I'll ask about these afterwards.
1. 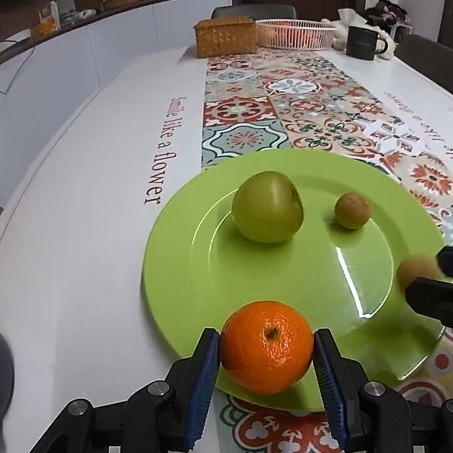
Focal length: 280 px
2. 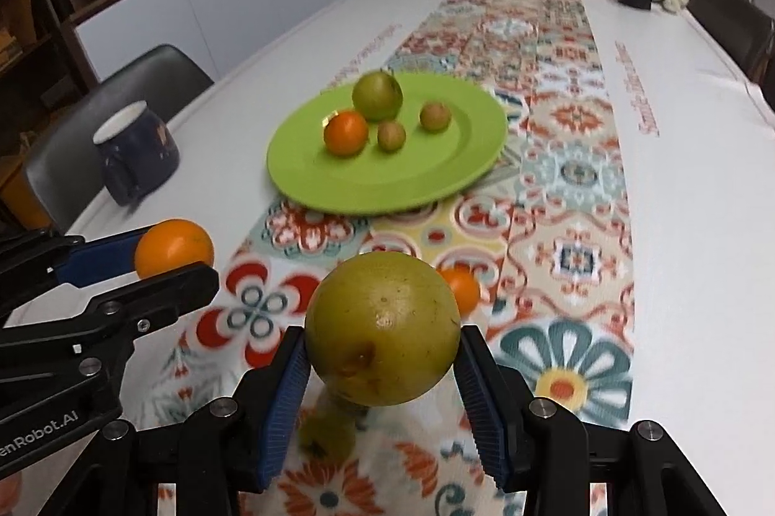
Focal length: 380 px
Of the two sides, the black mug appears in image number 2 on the left.
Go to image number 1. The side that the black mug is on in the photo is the right.
